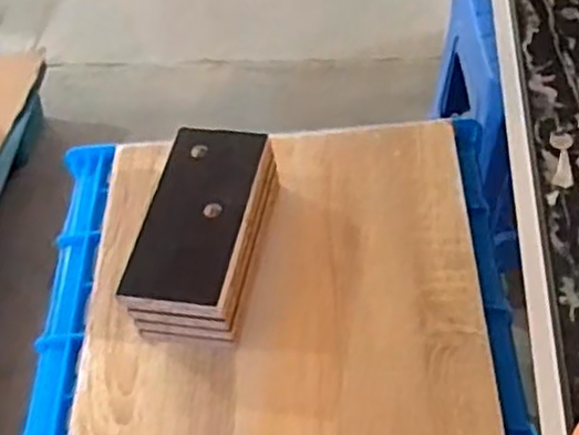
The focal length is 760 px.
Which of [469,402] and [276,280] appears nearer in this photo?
[469,402]

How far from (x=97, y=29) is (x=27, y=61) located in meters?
0.225

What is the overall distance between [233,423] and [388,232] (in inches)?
9.37

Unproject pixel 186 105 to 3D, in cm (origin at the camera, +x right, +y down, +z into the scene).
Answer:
(-26.0, -28.3, 194.7)

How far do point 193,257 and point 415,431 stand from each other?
23.8cm

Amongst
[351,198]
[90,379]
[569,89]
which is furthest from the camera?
[351,198]

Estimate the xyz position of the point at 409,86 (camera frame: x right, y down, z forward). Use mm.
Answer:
(287, -313, 1806)

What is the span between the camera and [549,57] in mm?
492

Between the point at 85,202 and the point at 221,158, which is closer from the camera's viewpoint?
the point at 221,158

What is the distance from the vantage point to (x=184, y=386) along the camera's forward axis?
667 mm

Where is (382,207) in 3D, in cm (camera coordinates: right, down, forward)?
(9.4, -1.0, 76.3)

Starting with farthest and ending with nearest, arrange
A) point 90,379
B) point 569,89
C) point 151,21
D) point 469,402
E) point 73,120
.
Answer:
1. point 151,21
2. point 73,120
3. point 90,379
4. point 469,402
5. point 569,89

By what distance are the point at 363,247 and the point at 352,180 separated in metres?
0.090

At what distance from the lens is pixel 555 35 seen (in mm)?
506

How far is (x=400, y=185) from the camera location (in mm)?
778

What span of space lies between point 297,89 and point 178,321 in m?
1.306

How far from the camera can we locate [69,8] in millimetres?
2373

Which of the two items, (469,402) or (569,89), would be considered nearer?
(569,89)

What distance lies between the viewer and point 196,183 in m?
0.711

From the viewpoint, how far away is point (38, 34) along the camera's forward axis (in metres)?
2.325

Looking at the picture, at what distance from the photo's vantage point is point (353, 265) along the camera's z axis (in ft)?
2.360

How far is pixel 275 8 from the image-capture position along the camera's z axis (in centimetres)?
222.4

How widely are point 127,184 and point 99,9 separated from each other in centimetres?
165.7
